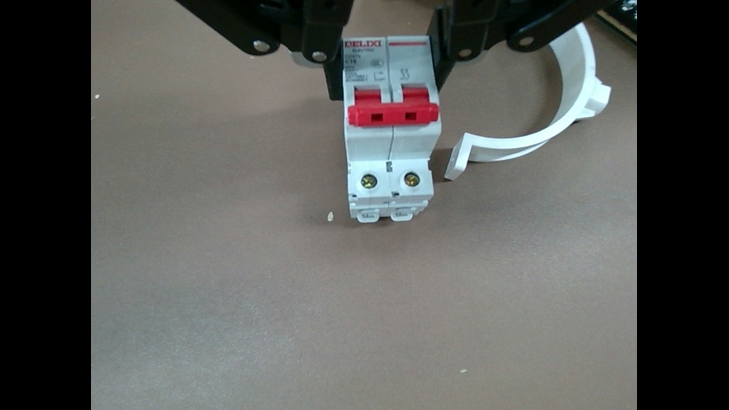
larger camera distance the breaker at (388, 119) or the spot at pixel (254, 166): The spot at pixel (254, 166)
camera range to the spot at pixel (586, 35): 19.5 centimetres
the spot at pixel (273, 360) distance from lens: 16.5 centimetres
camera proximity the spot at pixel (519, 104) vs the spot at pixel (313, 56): The spot at pixel (313, 56)
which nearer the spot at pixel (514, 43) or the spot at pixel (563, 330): The spot at pixel (514, 43)
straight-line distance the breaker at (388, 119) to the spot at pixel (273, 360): 13.0 centimetres
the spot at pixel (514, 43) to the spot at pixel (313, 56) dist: 6.8 centimetres
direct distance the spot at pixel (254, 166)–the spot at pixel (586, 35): 21.1 centimetres
